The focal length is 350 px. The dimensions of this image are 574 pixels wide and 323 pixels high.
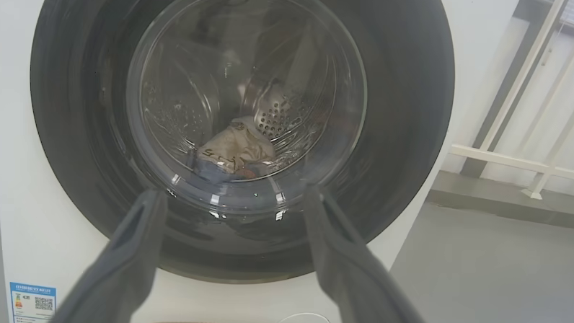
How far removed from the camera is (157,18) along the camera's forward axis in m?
0.370

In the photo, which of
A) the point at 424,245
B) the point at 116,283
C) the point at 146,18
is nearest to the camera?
the point at 116,283

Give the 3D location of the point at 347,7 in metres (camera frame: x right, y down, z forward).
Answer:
(0.066, -0.168, 0.388)

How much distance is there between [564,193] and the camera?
75.55 inches

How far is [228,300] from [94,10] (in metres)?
0.455

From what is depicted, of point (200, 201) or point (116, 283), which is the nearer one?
point (116, 283)

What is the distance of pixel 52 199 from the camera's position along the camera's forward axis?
1.406 ft

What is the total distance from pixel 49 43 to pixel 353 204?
0.407 metres

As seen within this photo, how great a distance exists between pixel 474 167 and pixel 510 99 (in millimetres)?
376

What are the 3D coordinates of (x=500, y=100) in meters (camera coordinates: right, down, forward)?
(0.961, -0.276, 1.680)

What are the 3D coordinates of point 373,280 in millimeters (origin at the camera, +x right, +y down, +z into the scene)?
(17, 24, 72)

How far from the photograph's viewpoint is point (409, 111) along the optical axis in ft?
1.447

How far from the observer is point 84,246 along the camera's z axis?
46.7 centimetres

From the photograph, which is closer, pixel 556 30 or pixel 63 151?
pixel 63 151

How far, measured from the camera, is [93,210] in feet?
1.359

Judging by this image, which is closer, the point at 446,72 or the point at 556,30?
the point at 446,72

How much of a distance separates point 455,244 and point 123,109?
1.239 metres

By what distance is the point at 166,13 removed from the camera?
372 mm

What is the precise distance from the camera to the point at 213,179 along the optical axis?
1.750 feet

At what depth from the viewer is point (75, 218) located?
1.466 ft

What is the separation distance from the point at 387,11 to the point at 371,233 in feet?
0.917

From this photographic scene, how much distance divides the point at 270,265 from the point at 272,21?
0.322 meters

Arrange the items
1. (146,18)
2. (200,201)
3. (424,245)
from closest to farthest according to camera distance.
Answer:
(146,18), (200,201), (424,245)
